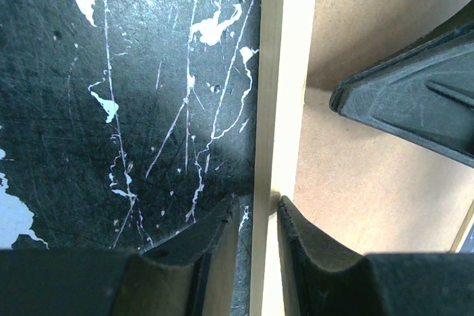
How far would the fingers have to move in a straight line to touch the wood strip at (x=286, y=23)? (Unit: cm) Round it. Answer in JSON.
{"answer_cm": 8}
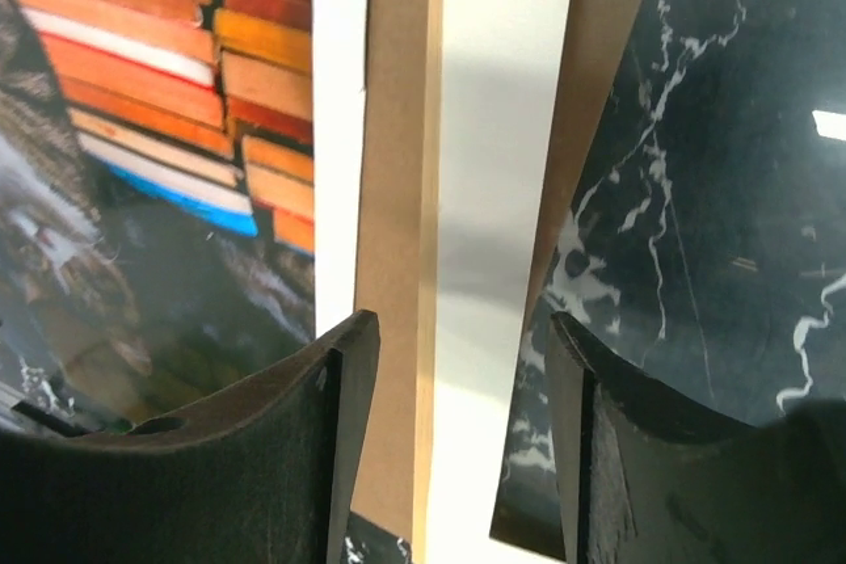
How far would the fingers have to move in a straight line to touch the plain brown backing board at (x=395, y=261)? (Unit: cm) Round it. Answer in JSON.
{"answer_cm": 4}
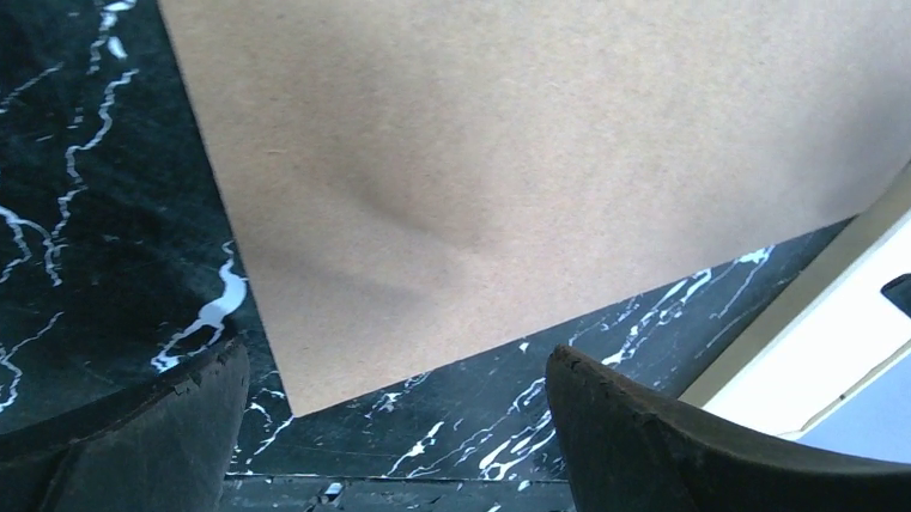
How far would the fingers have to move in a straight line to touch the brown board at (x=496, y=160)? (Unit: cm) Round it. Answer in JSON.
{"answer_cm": 6}
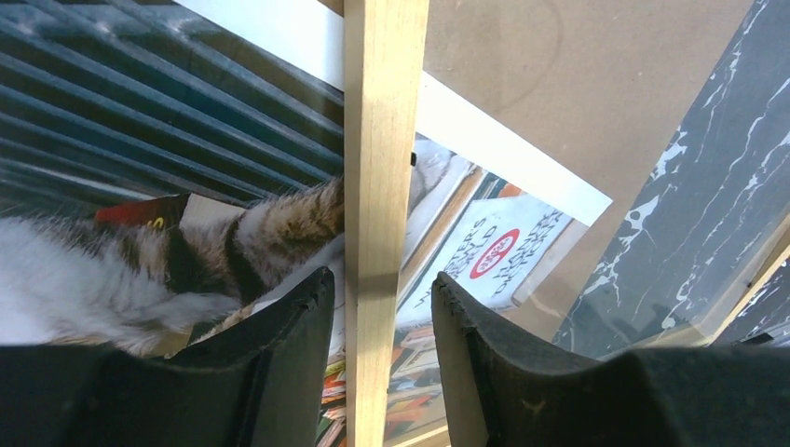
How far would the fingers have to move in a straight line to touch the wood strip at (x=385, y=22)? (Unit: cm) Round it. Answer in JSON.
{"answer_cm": 9}
